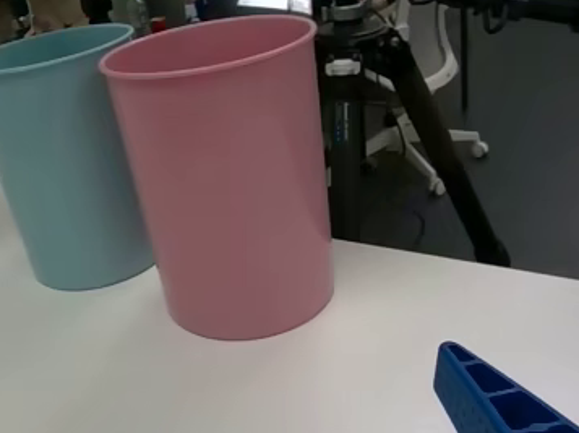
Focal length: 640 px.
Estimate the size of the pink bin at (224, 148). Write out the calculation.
Actual span ~ 26.3 cm
Opposite edges: (204, 25), (256, 338)
Span in pixels = sqrt((256 - 204)**2 + (338 - 25)**2) = 317 px
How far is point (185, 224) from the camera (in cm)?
45.8
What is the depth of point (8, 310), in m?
0.586
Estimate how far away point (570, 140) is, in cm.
241.7
